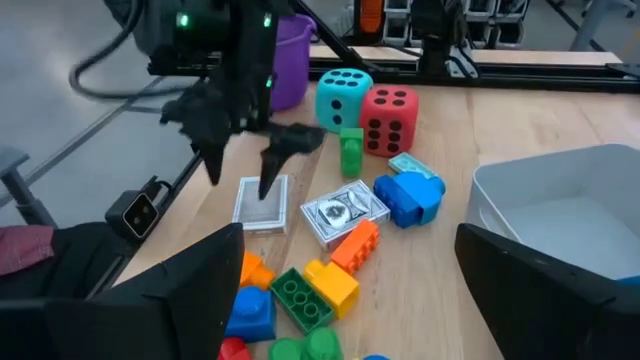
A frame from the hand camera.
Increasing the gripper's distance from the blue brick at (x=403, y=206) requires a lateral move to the left.
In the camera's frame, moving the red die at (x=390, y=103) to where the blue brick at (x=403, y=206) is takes 0.1 centimetres to the right, 13.7 centimetres down and 6.9 centimetres back.
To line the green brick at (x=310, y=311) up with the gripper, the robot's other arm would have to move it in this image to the right.
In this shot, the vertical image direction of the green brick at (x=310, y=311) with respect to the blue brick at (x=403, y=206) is down.
